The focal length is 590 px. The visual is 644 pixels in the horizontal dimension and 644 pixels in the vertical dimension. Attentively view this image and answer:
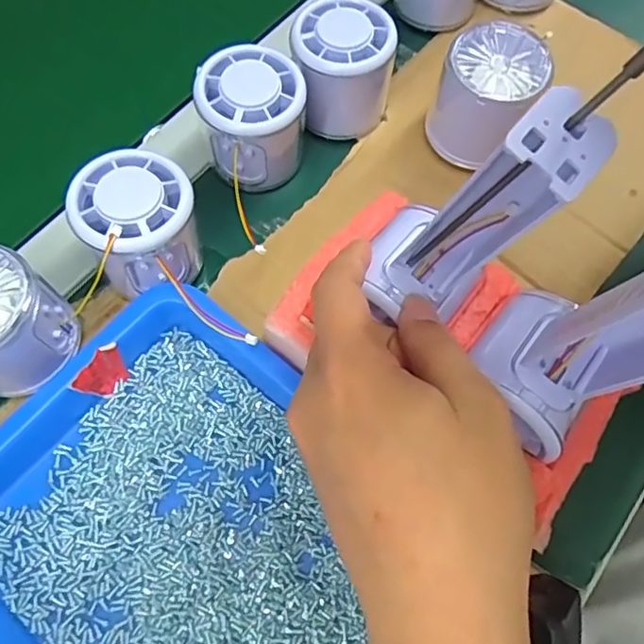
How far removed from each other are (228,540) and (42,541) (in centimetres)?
8.4

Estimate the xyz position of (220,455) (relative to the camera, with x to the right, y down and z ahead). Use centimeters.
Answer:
(-4.9, 6.5, 28.4)

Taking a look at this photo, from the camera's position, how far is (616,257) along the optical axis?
1.090 feet

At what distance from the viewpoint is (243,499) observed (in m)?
0.278

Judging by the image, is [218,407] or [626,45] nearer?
[218,407]

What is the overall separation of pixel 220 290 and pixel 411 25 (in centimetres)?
22.4

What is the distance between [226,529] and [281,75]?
22.8cm

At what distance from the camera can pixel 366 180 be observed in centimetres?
34.5

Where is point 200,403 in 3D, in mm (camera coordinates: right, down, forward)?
(-60, 40, 291)

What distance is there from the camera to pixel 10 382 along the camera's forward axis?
0.919ft

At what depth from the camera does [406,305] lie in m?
0.241

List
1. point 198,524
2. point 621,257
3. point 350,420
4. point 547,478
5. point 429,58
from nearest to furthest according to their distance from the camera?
point 350,420 → point 547,478 → point 198,524 → point 621,257 → point 429,58

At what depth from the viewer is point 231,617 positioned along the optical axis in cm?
25.6

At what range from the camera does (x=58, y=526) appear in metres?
0.269

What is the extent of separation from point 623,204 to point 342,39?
0.186 meters

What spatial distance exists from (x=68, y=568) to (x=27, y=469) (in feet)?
0.164

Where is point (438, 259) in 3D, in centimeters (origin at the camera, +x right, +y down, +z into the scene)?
(5.0, -2.7, 25.2)

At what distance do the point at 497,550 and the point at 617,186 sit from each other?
25.9cm

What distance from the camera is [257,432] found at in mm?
288

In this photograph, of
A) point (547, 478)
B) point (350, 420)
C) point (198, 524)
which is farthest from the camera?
point (198, 524)

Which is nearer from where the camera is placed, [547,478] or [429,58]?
[547,478]

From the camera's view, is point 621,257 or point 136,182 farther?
point 621,257

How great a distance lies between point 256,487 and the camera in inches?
11.03
